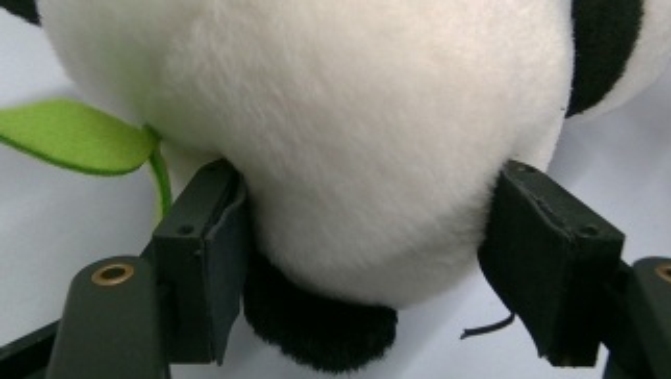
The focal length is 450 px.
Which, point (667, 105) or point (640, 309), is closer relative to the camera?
point (640, 309)

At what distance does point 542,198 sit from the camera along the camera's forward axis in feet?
0.26

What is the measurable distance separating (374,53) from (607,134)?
23.3cm

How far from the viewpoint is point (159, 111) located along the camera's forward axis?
9.4cm

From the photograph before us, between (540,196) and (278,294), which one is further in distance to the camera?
(278,294)

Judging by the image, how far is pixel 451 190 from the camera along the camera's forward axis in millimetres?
88

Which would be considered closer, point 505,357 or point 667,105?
point 505,357

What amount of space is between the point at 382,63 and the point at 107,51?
0.188 feet

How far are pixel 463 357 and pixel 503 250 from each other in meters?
0.09

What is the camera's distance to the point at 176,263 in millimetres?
69

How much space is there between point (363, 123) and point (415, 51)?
1.5cm

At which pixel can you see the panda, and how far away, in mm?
(342, 105), 77 mm

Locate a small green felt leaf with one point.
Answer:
(61,134)

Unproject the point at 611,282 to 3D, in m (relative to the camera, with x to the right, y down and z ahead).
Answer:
(0.042, 0.014, 0.070)

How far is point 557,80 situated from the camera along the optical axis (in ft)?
0.30

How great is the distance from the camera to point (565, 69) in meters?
0.09

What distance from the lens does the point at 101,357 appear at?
5.4 centimetres

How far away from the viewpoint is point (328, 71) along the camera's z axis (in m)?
0.07

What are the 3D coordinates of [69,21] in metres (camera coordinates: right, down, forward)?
(-0.055, -0.035, 0.090)
